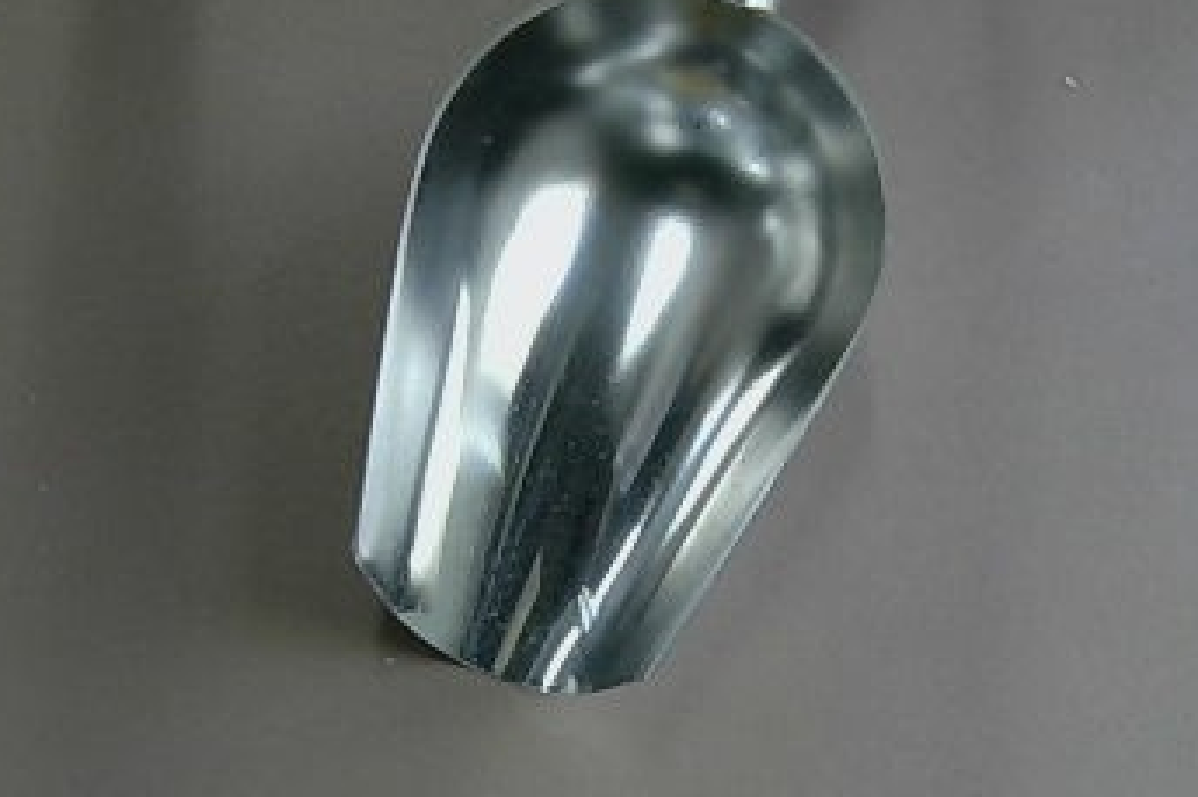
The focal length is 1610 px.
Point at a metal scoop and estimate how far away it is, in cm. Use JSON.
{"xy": [611, 367], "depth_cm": 33.9}
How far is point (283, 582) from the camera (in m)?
0.357
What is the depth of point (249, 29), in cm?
37.1
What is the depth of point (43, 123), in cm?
36.8
